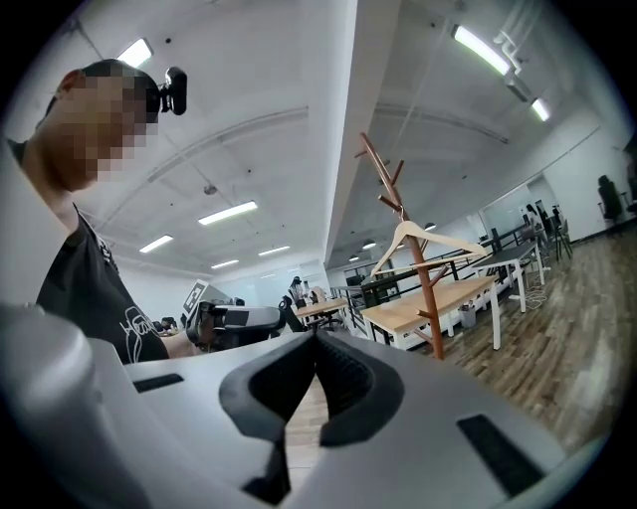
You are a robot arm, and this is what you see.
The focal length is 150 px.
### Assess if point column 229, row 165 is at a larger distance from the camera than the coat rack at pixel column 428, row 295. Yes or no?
Yes

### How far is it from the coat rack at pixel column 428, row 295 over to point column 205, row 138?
280.5 centimeters

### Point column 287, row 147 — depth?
223.2 centimeters

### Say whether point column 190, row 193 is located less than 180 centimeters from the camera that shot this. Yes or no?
No

